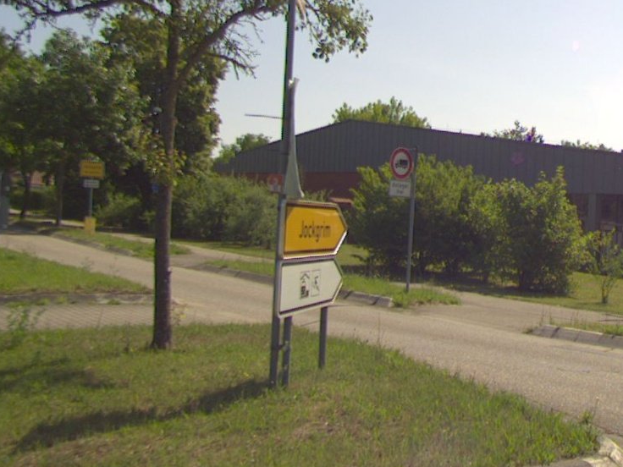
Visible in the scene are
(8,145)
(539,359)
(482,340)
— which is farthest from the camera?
(8,145)

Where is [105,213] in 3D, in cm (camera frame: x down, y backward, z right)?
(-112, -5208, -1161)

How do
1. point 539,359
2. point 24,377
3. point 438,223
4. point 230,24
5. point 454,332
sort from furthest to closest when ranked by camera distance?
point 438,223 → point 454,332 → point 539,359 → point 230,24 → point 24,377

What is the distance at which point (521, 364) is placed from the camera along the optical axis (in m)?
8.74

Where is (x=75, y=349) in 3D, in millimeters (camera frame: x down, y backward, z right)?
(971, -7847, -1991)

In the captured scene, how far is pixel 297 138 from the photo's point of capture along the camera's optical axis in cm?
5558

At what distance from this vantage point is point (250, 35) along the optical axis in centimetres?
812

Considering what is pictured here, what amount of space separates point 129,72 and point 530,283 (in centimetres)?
2550

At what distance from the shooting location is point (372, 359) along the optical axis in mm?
7547

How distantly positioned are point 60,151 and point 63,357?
3661 cm

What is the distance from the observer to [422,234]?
79.3 ft

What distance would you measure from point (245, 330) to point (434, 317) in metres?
5.31

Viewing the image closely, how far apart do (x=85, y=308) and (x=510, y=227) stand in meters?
12.5

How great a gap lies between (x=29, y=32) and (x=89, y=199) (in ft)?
186

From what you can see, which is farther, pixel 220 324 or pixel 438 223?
pixel 438 223

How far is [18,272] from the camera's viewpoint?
49.6ft

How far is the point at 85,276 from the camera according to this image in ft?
47.6

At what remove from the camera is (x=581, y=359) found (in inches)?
374

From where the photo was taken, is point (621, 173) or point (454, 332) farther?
point (621, 173)

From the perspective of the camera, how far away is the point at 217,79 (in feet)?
162

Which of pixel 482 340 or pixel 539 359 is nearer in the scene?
pixel 539 359

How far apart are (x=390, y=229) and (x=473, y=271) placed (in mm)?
3193

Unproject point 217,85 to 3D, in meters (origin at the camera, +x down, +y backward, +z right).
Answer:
(-8.24, -50.24, -5.12)
